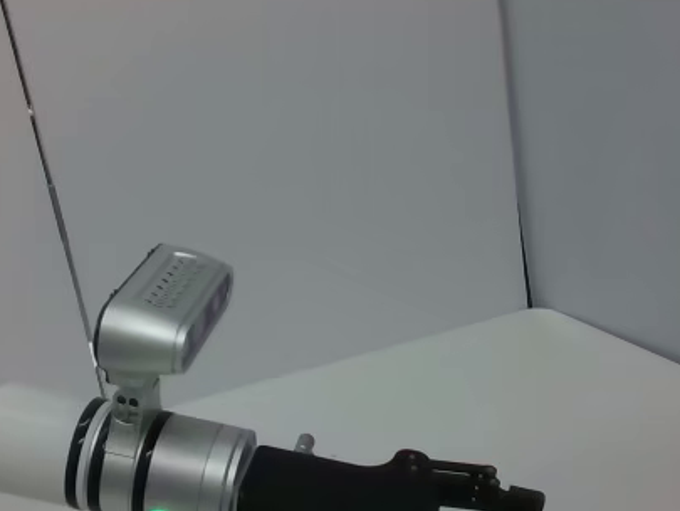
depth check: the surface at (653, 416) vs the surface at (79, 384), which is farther The surface at (79, 384).
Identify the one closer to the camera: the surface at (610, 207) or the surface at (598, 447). The surface at (598, 447).
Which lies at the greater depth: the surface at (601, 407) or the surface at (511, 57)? The surface at (511, 57).
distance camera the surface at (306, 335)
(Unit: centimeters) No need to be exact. 89 centimeters.
